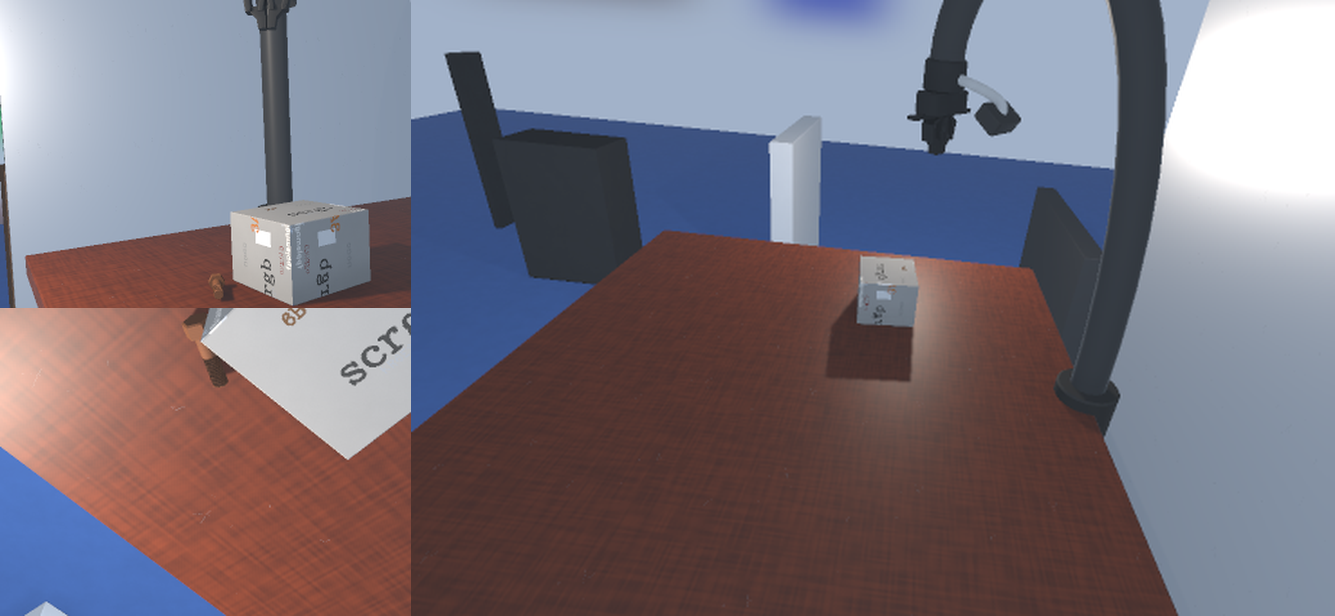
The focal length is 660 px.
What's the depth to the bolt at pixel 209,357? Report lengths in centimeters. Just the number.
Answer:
38.7
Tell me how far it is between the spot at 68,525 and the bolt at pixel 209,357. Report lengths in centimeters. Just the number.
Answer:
113.6
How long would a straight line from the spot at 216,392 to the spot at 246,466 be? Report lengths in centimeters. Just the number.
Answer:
6.2
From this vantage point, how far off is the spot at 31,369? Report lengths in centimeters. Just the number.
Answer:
42.3
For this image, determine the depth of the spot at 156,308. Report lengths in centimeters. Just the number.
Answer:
38.5
